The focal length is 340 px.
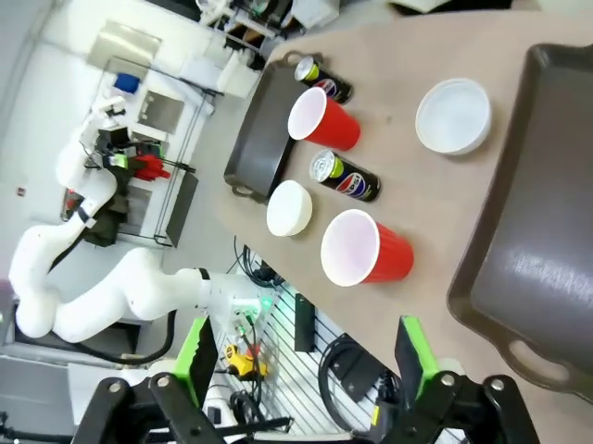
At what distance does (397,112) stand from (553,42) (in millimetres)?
297

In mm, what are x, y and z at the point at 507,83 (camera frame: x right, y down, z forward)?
(298, -206, 380)

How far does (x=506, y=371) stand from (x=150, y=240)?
4.35m

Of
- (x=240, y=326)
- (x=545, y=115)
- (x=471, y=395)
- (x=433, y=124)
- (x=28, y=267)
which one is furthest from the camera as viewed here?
(x=240, y=326)

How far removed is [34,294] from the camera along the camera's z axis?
0.62 metres

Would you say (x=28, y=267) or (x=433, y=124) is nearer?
(x=433, y=124)

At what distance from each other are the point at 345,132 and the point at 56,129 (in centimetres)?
346.8

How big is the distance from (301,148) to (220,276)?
0.44m

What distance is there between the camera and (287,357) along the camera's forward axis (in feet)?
2.75

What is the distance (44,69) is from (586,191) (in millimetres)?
3925

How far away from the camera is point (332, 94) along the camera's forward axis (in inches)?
24.42

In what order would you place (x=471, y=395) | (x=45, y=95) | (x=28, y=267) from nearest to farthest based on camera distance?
(x=471, y=395) < (x=28, y=267) < (x=45, y=95)

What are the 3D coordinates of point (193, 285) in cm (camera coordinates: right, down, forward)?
(-28.1, 15.3, 86.8)

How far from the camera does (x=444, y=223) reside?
0.43 meters

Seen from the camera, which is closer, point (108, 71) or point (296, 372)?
point (296, 372)

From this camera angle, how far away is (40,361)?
2531mm

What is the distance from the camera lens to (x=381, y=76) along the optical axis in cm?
58.1

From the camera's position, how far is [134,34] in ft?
9.31

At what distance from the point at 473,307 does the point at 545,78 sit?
32.4 cm

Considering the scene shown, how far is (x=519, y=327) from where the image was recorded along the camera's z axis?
0.32m

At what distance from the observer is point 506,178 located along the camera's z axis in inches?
14.02

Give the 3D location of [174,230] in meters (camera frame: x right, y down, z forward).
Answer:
(-1.523, 0.029, 3.983)

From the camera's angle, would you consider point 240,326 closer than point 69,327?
No
